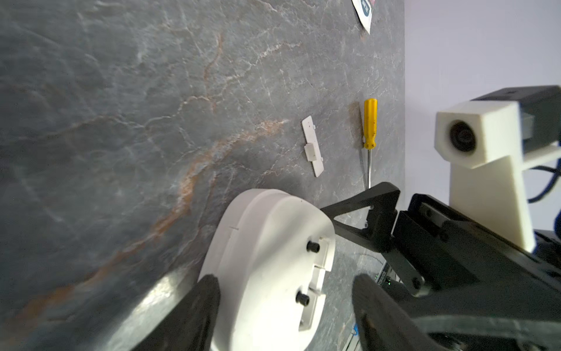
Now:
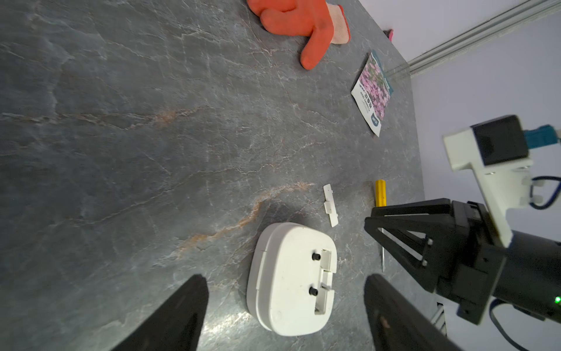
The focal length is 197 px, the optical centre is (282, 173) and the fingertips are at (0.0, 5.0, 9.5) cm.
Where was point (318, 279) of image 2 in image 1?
[308, 279]
